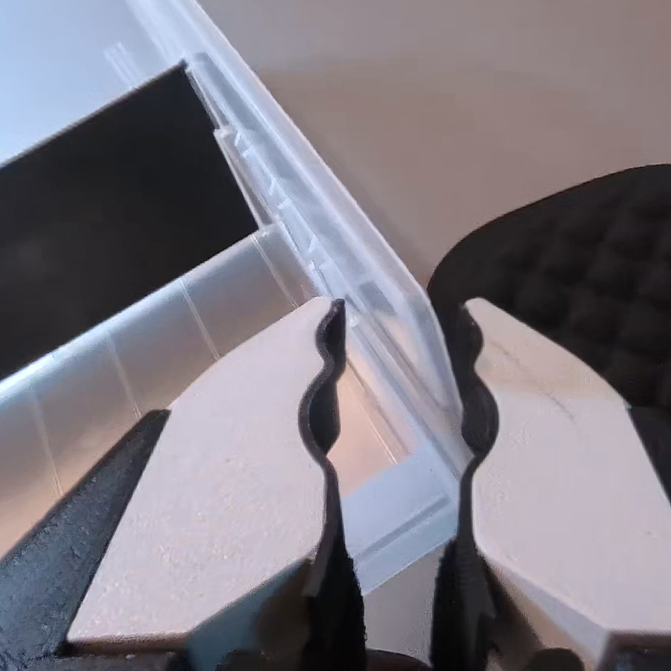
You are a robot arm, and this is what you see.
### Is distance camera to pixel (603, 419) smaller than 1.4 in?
No.

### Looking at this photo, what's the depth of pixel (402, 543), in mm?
159

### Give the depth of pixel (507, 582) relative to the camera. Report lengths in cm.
6.5

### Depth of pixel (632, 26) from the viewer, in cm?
24.9

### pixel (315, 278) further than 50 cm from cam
No.

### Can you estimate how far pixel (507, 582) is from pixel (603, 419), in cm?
3.4

